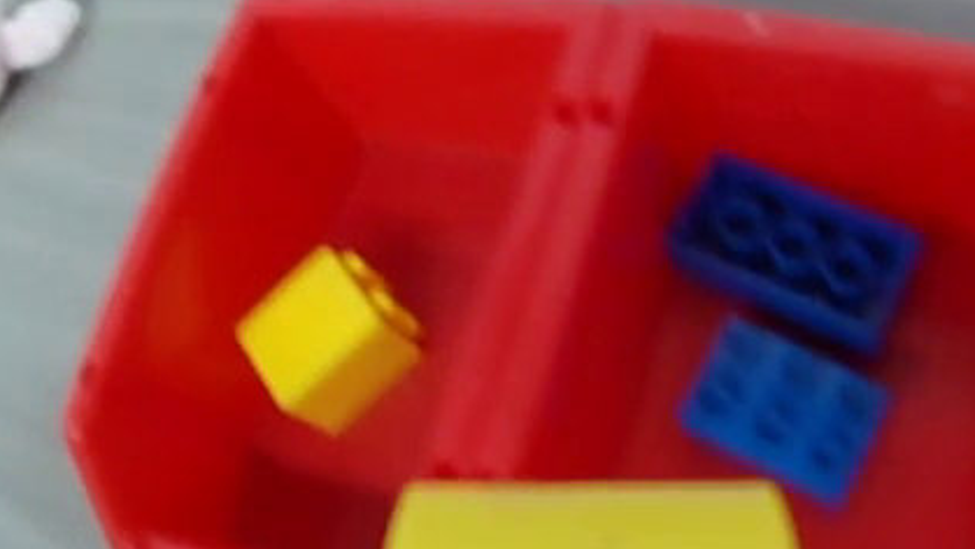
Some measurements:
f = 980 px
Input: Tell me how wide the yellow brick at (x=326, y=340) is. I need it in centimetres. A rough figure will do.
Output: 5 cm.
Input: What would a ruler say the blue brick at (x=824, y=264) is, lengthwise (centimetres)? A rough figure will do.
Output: 6 cm.
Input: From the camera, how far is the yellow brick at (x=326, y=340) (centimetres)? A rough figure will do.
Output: 27 cm.
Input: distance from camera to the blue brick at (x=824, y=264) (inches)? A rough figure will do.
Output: 10 in.
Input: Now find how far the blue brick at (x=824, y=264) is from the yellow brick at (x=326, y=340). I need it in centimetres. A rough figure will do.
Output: 14 cm.
